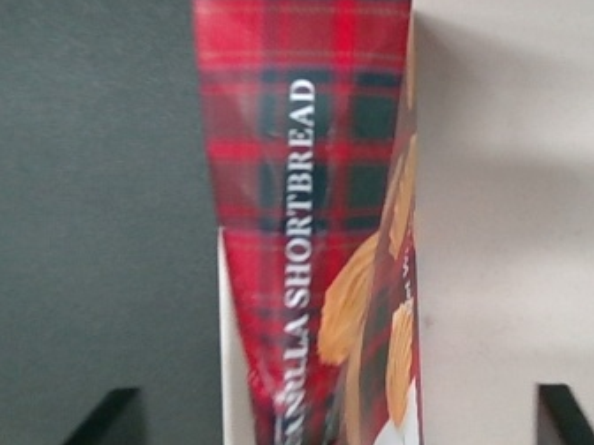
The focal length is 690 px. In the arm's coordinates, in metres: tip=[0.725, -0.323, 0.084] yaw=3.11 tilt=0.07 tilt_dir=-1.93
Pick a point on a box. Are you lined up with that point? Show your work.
Box: at (320, 327)
Spot straight below the gripper: (336, 394)
Gap right in the picture ≈ -0.001 m
Gap up in the picture ≈ 0.029 m
Picture right, in the arm's axes = (cos(yaw), sin(yaw)) = (cos(3.11), sin(3.11)) = (-1.000, 0.032)
Picture up, in the arm's axes = (-sin(yaw), cos(yaw)) = (-0.032, -1.000)
Move = gap right * picture right + gap up * picture up = -0.001 * (-1.000, 0.032) + 0.029 * (-0.032, -1.000) = (0.000, -0.029) m
Goal = tip + move = (0.725, -0.323) + (0.000, -0.029) = (0.725, -0.352) m
Distance to move = sqrt(0.000^2 + (-0.029)^2) = 0.029 m
Lined up (within 0.02 m)? 0.029 >= 0.02, so no
